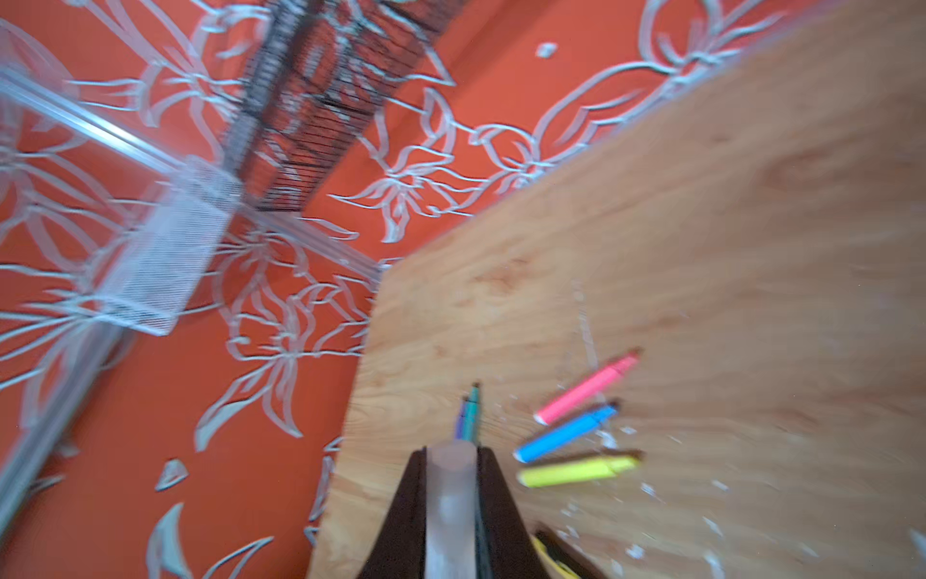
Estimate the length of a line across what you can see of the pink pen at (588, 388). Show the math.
Real size ≈ 12.5 cm
Endpoints: (538, 422), (642, 352)
Apparent size = √((642 − 538)² + (422 − 352)²) = 125 px
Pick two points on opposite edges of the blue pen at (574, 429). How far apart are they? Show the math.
Real size ≈ 11.9 cm
Endpoints: (517, 459), (617, 407)
Apparent size = √((617 − 517)² + (459 − 407)²) = 113 px
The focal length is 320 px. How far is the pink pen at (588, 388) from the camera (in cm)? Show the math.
Depth = focal length × real size ÷ apparent size = 320 × 12.5 ÷ 125 = 32.0 cm
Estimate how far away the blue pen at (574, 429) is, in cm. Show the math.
Depth = focal length × real size ÷ apparent size = 320 × 11.9 ÷ 113 = 33.7 cm
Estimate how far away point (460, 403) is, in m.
0.46
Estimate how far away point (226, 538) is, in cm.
55.7
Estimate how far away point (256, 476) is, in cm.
60.9
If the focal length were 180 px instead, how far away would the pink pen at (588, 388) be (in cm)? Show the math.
Depth = focal length × real size ÷ apparent size = 180 × 12.5 ÷ 125 = 18.0 cm
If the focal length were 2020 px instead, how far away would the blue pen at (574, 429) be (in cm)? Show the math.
Depth = focal length × real size ÷ apparent size = 2020 × 11.9 ÷ 113 = 212.7 cm
